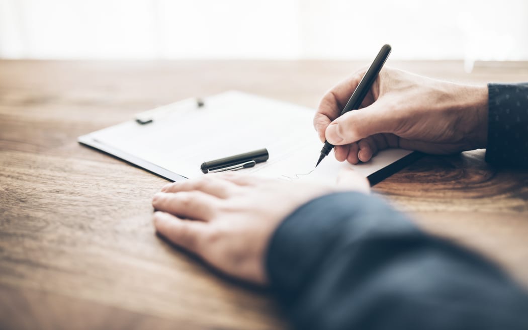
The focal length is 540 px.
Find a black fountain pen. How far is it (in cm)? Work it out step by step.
Position in the image: (360, 91)
Edge pixels: (315, 166), (389, 45)
Apparent span = sqrt((389 - 315)^2 + (166 - 45)^2) = 142 px
Real span: about 12.1 cm
Distance from the camera = focal length * real span / apparent span = 540 * 12.1 / 142 = 46.0 cm
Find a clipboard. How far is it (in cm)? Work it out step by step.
Position in the image: (231, 136)
Edge pixels: (77, 138), (418, 154)
Apparent span = sqrt((418 - 77)^2 + (154 - 138)^2) = 341 px
Real span: about 31.2 cm
Distance from the camera = focal length * real span / apparent span = 540 * 31.2 / 341 = 49.4 cm
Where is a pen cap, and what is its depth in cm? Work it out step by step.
Position in the image: (235, 160)
Edge pixels: (200, 167), (268, 153)
Apparent span = sqrt((268 - 200)^2 + (167 - 153)^2) = 69 px
Real span: about 5.6 cm
Distance from the camera = focal length * real span / apparent span = 540 * 5.6 / 69 = 43.8 cm
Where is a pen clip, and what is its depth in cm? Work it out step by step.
Position in the image: (234, 167)
Edge pixels: (207, 172), (256, 162)
Apparent span = sqrt((256 - 207)^2 + (172 - 162)^2) = 50 px
Real span: about 4.0 cm
Distance from the camera = focal length * real span / apparent span = 540 * 4.0 / 50 = 43.2 cm
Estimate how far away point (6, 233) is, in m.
0.36
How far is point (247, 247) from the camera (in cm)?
30.9
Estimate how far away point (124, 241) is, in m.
0.35
